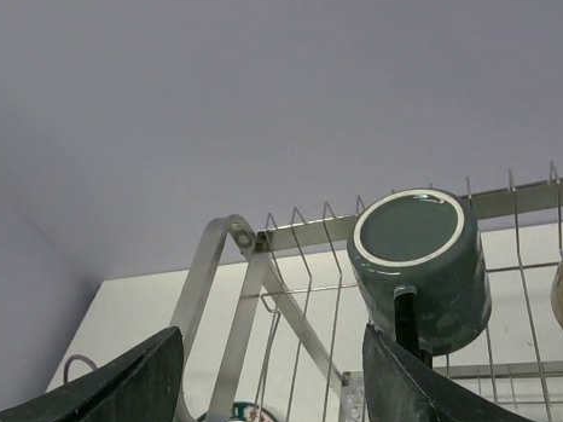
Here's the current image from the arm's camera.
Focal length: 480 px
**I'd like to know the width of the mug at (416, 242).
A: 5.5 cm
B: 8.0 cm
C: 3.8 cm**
B: 8.0 cm

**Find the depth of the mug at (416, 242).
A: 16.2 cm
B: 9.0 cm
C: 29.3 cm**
C: 29.3 cm

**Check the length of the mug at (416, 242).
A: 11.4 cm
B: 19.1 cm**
A: 11.4 cm

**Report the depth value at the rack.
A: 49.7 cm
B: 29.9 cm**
A: 49.7 cm

